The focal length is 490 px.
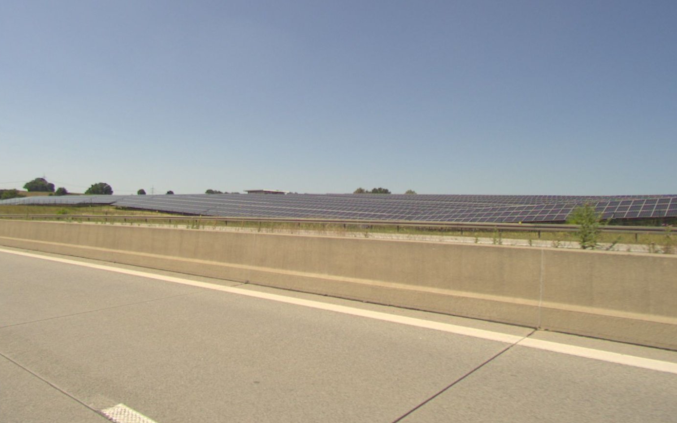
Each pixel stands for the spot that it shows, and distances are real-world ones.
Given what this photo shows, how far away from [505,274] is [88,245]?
11.0 m

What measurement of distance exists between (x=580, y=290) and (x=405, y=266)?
84.9 inches

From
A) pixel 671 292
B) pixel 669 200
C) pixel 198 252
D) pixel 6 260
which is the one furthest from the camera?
pixel 669 200

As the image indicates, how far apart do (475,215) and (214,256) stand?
55.3 meters

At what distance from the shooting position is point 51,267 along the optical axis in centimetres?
1111

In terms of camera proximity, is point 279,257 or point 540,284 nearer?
point 540,284

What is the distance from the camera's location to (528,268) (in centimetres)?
590

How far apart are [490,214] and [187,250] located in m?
54.7

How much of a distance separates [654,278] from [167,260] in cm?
859

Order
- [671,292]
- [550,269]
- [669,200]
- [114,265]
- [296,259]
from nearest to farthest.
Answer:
[671,292] < [550,269] < [296,259] < [114,265] < [669,200]

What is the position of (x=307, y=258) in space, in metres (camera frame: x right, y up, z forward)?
(-0.52, -0.74, 8.00)

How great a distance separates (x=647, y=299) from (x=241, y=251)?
622 centimetres

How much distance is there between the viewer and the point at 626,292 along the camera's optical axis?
533 centimetres

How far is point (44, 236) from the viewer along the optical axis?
14.6 m

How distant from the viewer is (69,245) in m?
13.5

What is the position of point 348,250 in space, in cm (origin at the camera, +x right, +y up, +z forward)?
(15, -58, 752)

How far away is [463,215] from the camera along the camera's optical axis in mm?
62680

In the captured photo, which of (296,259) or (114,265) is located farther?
(114,265)

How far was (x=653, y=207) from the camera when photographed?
162ft

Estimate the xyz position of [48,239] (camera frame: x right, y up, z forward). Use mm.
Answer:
(-8888, -824, 14401)

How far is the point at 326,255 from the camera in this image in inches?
306

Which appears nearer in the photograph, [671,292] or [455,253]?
[671,292]

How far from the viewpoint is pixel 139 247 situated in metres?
11.2
